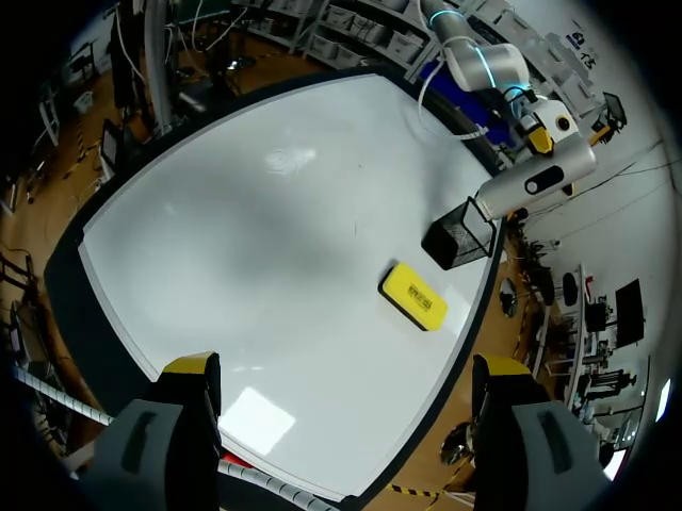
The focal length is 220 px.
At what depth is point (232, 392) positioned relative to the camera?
0.661 ft

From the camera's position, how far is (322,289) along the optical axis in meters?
0.281

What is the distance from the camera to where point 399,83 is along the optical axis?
22.52 inches

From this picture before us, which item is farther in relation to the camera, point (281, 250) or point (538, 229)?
point (538, 229)

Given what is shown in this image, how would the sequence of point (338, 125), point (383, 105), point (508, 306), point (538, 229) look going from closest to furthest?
1. point (338, 125)
2. point (383, 105)
3. point (508, 306)
4. point (538, 229)

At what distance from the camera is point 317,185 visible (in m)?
0.324

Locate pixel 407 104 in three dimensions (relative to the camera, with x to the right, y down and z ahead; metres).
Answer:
(0.179, -0.457, 0.527)

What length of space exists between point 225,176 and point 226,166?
0.018 meters

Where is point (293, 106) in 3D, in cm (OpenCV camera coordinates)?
(-10.5, -30.6, 36.3)

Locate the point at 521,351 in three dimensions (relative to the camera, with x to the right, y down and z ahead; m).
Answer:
(1.756, 0.917, 1.607)

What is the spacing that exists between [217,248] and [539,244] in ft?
10.396

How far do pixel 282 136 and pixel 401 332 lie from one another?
0.366 meters

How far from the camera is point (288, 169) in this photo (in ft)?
1.032

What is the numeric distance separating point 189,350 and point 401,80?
92.9cm

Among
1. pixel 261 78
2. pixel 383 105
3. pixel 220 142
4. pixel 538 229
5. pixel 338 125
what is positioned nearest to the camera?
pixel 220 142

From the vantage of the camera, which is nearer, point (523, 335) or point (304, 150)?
point (304, 150)

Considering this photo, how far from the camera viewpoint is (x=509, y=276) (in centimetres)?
179.3

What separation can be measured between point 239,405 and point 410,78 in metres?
2.136

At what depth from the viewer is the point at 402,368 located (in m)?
0.288

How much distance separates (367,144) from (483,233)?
271 millimetres

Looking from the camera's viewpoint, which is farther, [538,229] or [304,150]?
[538,229]

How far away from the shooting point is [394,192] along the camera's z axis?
0.380m

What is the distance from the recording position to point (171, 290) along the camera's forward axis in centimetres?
20.7
